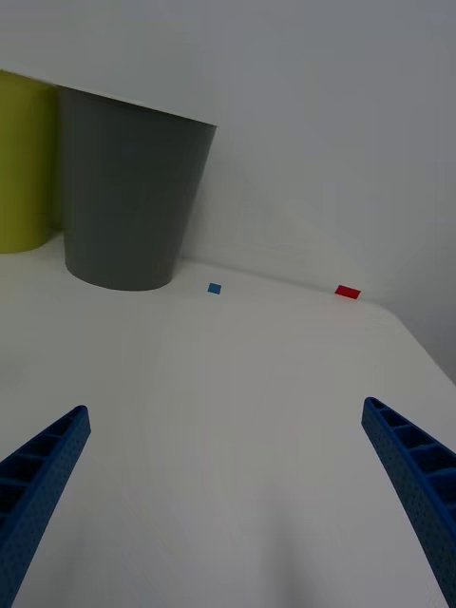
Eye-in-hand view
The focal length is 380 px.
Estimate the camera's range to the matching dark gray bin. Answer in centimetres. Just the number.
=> 43.8
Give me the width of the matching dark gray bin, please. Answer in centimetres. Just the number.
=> 16.2
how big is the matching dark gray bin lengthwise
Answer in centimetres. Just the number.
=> 22.6
